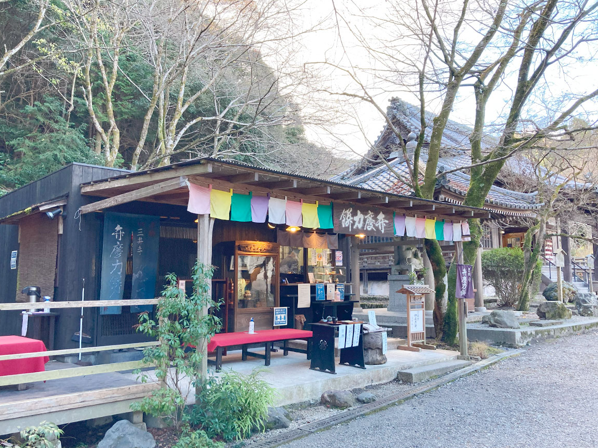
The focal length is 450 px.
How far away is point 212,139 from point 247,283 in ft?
39.5

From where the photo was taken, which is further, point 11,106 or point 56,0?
point 11,106

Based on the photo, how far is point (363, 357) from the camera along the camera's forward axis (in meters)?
8.44

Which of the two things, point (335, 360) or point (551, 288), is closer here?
point (335, 360)

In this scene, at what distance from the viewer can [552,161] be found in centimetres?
1760

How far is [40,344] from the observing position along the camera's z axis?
5452 mm

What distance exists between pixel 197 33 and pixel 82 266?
8353mm

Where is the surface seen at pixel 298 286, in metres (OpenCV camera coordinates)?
(-0.02, 1.54, 10.96)

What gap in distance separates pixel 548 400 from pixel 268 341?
15.6ft

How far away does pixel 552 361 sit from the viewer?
1032 centimetres

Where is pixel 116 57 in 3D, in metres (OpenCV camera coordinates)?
(-6.31, -5.76, 15.36)

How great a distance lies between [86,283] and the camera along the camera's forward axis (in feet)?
26.2

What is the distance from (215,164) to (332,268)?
7.27 metres

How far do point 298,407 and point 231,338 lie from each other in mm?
1653

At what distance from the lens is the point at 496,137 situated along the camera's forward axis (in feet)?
39.6

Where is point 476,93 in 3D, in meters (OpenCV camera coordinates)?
(4.59, -3.38, 11.54)

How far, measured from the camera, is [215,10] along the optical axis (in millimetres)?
12566

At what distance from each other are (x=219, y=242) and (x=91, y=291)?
2895 millimetres

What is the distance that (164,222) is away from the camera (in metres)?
8.84

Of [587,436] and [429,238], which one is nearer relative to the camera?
[587,436]

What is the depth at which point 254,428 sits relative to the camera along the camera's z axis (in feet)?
19.0

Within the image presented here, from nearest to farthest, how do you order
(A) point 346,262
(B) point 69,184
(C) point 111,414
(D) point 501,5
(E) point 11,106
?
(C) point 111,414, (B) point 69,184, (D) point 501,5, (A) point 346,262, (E) point 11,106

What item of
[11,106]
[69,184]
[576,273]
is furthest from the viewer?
[576,273]
